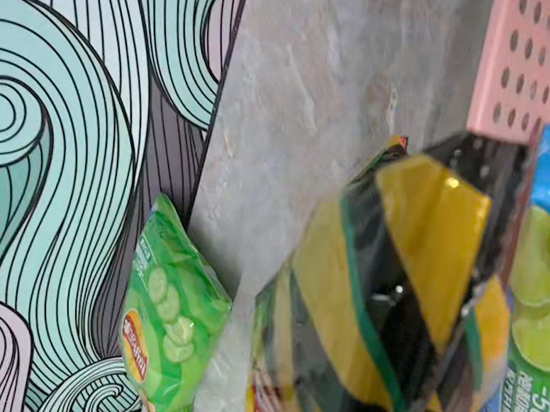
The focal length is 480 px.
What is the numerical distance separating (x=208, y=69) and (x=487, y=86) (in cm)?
37.9

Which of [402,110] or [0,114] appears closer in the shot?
[402,110]

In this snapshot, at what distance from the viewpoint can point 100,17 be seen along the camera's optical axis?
1.549 ft

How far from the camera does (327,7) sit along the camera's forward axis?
0.41 m

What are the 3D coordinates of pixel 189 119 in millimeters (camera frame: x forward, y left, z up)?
(561, 88, 82)

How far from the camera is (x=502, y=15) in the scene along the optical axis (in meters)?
0.20

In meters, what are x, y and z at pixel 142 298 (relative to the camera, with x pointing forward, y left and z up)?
(0.527, 0.138, -0.096)

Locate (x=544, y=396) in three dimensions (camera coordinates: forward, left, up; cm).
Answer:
(20.4, -13.0, -8.5)

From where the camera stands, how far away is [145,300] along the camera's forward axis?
1.713 feet

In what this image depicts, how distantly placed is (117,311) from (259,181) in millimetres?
295

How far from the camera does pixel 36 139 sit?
1.624 ft

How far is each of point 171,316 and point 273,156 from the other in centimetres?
18.0

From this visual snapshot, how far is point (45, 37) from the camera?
46.0 cm

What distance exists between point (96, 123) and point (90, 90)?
3.1 centimetres

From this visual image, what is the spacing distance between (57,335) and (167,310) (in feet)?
0.67

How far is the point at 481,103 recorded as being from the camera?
210mm

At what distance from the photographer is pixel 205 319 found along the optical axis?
47.0 centimetres

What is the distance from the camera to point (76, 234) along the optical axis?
565 mm
